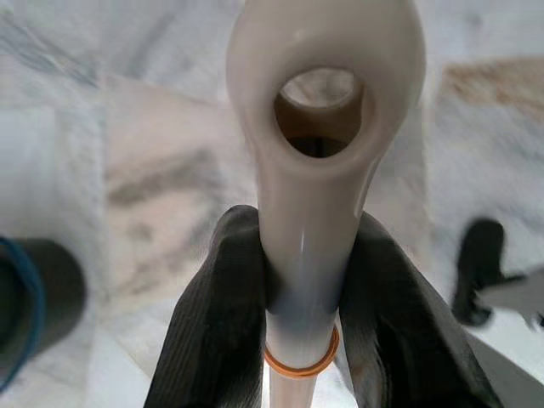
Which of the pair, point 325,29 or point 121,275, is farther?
point 121,275

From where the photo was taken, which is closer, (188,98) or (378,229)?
(378,229)

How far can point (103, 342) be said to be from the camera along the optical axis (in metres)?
0.704

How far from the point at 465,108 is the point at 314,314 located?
0.644 meters

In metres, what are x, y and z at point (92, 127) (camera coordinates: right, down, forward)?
(-0.375, -0.154, 0.702)

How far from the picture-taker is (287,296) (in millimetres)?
81

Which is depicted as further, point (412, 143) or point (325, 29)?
point (412, 143)

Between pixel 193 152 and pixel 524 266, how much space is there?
2.074 ft

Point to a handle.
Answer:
(317, 170)

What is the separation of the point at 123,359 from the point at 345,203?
0.780 m

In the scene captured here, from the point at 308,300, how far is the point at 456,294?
0.634m

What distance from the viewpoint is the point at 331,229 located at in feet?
0.220

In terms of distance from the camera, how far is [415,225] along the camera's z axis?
0.619 meters

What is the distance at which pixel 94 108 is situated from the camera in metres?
0.700

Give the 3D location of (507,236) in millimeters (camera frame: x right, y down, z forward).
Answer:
(407, 60, 604)

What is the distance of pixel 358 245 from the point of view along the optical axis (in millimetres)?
74

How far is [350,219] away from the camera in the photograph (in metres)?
0.068

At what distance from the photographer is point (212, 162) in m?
0.667
